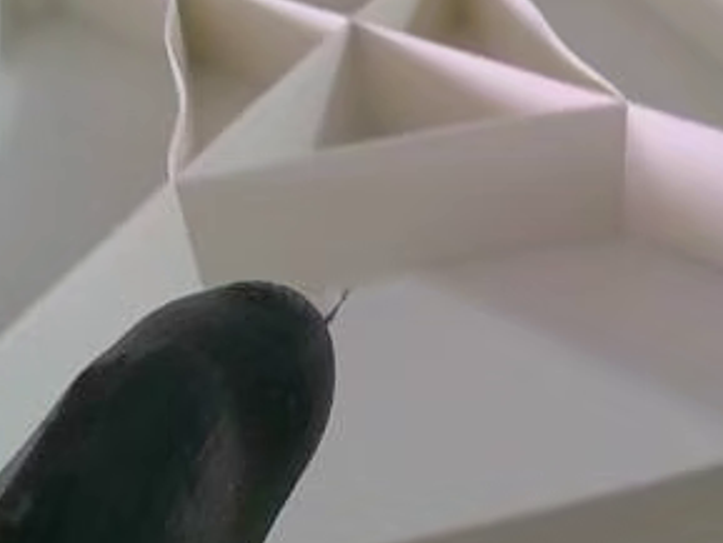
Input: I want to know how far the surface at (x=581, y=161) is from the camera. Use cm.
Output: 23.5
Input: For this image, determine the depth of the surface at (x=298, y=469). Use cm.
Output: 9.9
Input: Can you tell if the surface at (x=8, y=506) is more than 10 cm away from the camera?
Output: no
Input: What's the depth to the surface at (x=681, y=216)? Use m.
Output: 0.224
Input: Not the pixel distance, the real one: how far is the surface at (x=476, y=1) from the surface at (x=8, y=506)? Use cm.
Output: 28.9
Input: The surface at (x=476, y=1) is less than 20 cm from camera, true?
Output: no
